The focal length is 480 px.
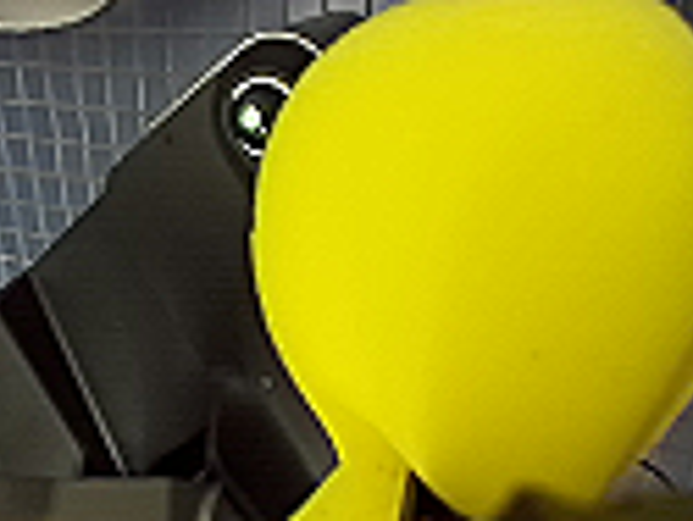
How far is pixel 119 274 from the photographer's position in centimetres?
46.8

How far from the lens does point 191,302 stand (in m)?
0.396

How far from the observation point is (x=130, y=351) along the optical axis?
472 mm

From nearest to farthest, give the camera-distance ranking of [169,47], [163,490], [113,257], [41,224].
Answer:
[163,490] → [113,257] → [169,47] → [41,224]

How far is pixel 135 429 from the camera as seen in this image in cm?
48.2

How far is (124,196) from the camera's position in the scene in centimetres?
39.0

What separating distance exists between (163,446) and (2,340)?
19.6 cm

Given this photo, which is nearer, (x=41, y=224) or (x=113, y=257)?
(x=113, y=257)

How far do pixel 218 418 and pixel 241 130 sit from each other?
21.4 centimetres

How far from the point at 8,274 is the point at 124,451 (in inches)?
21.73

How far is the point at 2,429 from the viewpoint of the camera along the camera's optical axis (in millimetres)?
520

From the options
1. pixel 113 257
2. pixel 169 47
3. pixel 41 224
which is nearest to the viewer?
pixel 113 257

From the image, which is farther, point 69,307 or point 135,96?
point 135,96

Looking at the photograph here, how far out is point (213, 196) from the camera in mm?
358

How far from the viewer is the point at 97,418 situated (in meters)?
0.499

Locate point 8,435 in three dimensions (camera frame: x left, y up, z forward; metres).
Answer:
(0.349, -0.181, 0.518)

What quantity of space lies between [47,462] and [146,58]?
19.51 inches

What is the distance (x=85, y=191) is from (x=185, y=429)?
1.525 ft

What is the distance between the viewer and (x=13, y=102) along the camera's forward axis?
2.449ft

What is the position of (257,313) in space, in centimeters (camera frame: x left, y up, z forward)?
(6.6, -4.0, 36.8)

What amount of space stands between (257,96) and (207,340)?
0.197m

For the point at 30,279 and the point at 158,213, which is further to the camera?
the point at 30,279

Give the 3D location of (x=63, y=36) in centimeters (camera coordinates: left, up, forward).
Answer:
(38.2, 30.5, 68.0)
